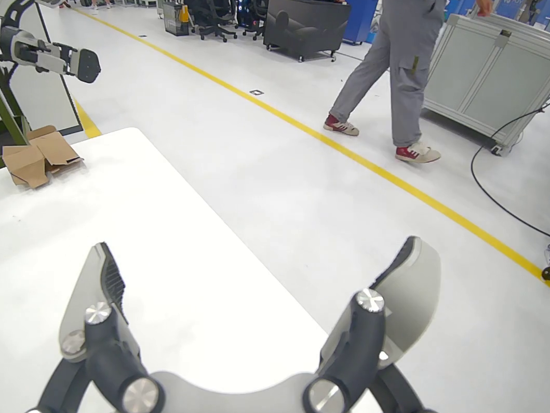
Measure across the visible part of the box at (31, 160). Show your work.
Real size ≈ 14.1 cm
Edge pixels: (10, 173), (65, 141)
Size in pixels = √((65 − 10)² + (173 − 141)²) = 64 px
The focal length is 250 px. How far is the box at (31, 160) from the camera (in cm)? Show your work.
Distance from the camera = focal length × real size ÷ size in pixels = 250 × 14.1 ÷ 64 = 55.1 cm
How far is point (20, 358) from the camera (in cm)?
32.9
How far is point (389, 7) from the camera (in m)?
1.339
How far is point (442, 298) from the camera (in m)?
1.136
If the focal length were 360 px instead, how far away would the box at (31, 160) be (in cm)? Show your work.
Distance from the camera = focal length × real size ÷ size in pixels = 360 × 14.1 ÷ 64 = 79.3 cm
